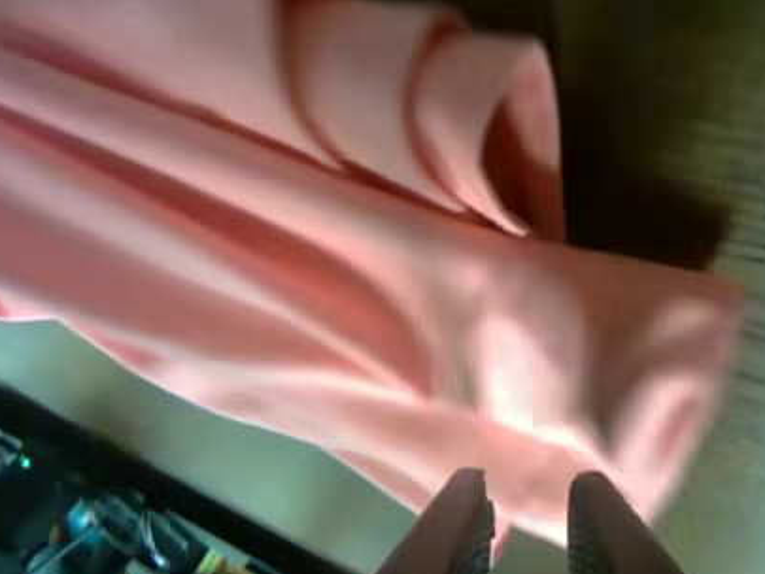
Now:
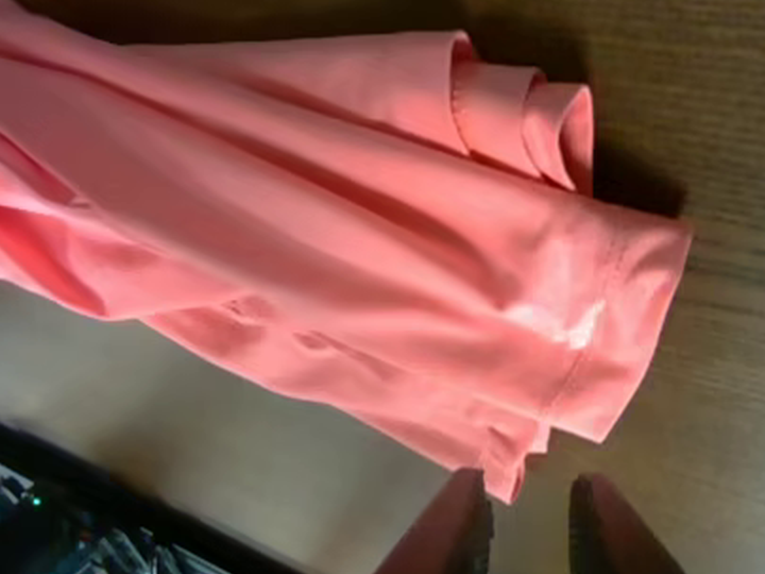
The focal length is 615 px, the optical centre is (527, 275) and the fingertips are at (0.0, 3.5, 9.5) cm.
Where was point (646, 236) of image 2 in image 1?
[654, 317]
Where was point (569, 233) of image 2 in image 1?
[519, 311]
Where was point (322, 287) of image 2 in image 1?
[188, 334]
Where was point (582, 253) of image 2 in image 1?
[543, 345]
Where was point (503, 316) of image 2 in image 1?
[434, 403]
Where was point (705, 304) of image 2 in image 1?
[748, 378]
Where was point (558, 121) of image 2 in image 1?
[481, 116]
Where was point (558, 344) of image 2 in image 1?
[524, 434]
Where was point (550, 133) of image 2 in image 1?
[468, 138]
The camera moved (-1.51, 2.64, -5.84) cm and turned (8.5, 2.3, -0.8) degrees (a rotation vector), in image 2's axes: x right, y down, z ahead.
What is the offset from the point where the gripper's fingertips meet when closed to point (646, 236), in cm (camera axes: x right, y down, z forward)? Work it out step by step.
In image 1: (654, 317)
Lens distortion: small
Without the rotation = (654, 317) rotated by (-8.5, -2.3, 0.8) degrees = (630, 411)
Shift in y = 411 - 236 = 175 px
Pixels from centre = 411 - 275 = 136 px
Depth = (focal length * move down - pixels from centre * move ahead) / shift = (615 * 2.64 - 136 * (-5.84)) / 175 = (1623.6 - (-794.24)) / 175 = 2417.84 / 175 = 13.8 cm
Right of the camera = (x - centre x) * depth / focal length = (646 - 527) * 13.8 / 615 = 2.7 cm
Down from the camera = (y - centre y) * depth / focal length = (236 - 275) * 13.8 / 615 = -0.9 cm
Offset = (right, down, depth) - fingertips = (2.7, -0.9, 13.8) - (0.0, 3.5, 9.5) = (2.7, -4.4, 4.3) cm
Between the fingers? no
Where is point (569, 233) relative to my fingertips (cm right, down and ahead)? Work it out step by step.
In image 1: (519, 311)
Lens distortion: small
Without the rotation = (519, 311) rotated by (-8.5, -2.3, 0.8) degrees = (493, 404)
Shift in y = 404 - 233 = 171 px
Pixels from centre = 404 - 275 = 129 px
Depth = (focal length * move down - pixels from centre * move ahead) / shift = (615 * 2.64 - 129 * (-5.84)) / 171 = (1623.6 - (-753.36)) / 171 = 2376.96 / 171 = 13.9 cm
Right of the camera = (x - centre x) * depth / focal length = (569 - 527) * 13.9 / 615 = 0.9 cm
Down from the camera = (y - centre y) * depth / focal length = (233 - 275) * 13.9 / 615 = -0.9 cm
Offset = (right, down, depth) - fingertips = (0.9, -0.9, 13.9) - (0.0, 3.5, 9.5) = (0.9, -4.4, 4.4) cm
Between the fingers? no
